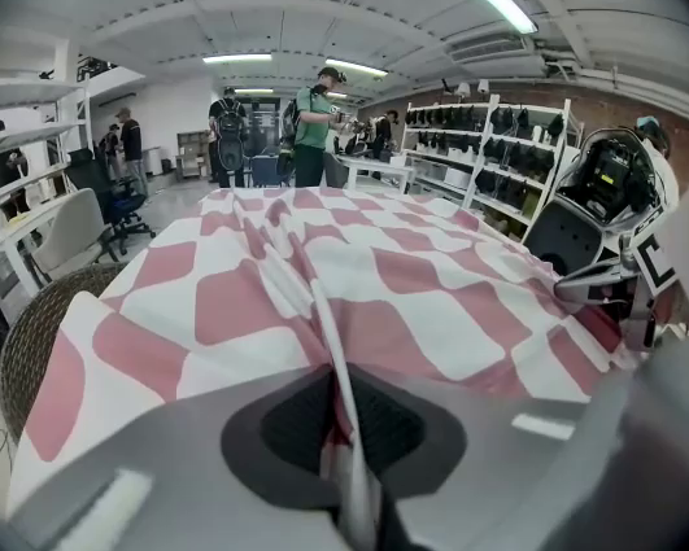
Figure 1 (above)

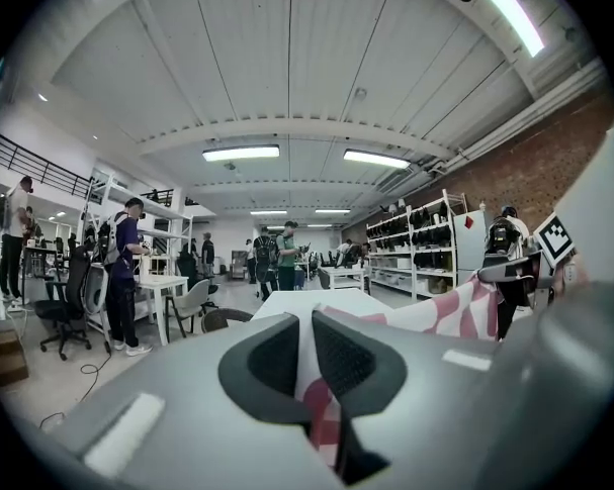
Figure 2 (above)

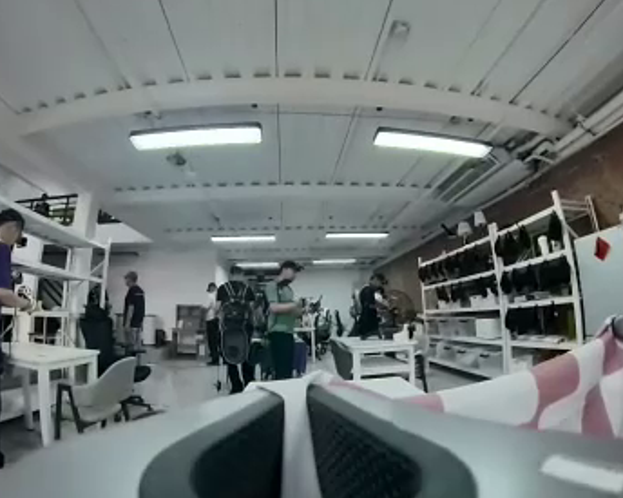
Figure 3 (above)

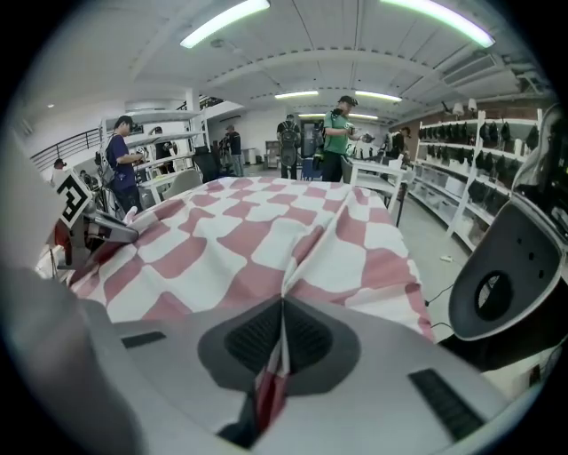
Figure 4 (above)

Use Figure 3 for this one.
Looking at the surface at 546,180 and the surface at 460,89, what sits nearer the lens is the surface at 460,89.
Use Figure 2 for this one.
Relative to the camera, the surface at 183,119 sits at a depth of 4.4 ft.
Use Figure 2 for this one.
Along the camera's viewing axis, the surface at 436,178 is 8.5 ft out.
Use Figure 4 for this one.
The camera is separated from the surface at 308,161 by 9.4 ft.
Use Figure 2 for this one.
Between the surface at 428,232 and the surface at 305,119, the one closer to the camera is the surface at 305,119.
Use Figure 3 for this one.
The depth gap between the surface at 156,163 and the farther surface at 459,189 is 1.7 ft.
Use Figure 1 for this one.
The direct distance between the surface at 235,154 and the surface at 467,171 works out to 10.7 ft.
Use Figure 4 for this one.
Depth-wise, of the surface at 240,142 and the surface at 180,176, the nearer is the surface at 180,176.
